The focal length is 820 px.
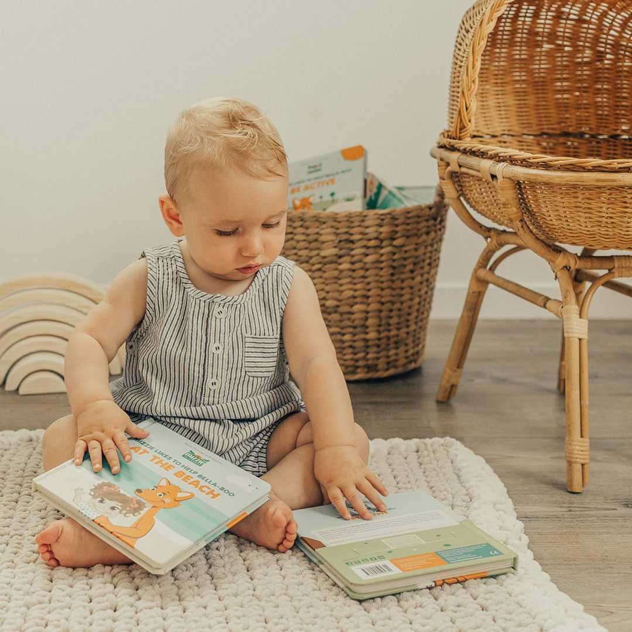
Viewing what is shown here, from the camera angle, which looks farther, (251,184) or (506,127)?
(506,127)

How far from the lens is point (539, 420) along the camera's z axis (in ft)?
4.55

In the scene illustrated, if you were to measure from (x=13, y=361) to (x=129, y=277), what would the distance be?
0.55m

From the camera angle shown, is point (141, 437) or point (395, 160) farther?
point (395, 160)

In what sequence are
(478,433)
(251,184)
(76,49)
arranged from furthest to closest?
(76,49), (478,433), (251,184)

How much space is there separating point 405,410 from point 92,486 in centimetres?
67

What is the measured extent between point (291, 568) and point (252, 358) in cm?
29

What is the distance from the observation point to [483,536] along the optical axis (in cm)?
93

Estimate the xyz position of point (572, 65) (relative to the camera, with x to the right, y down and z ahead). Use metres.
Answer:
(0.47, -0.46, 1.51)

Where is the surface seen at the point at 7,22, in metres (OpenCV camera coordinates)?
(-0.66, -0.63, 1.77)

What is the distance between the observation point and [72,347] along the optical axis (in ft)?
3.43

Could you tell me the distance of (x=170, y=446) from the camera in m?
0.99

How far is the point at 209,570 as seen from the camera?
2.93ft

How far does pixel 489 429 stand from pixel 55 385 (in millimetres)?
776

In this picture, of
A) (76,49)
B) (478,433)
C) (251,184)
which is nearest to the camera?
(251,184)

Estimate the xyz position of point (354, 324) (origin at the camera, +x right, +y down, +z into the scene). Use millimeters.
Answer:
(73, 16, 1544)

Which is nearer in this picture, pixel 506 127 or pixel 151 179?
pixel 506 127

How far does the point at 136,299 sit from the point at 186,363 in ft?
0.37

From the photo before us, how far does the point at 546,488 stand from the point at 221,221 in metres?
0.58

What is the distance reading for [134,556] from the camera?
2.73ft

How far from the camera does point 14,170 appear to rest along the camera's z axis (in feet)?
6.07

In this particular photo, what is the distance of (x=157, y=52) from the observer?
1.82 m

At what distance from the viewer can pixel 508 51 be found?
1474mm
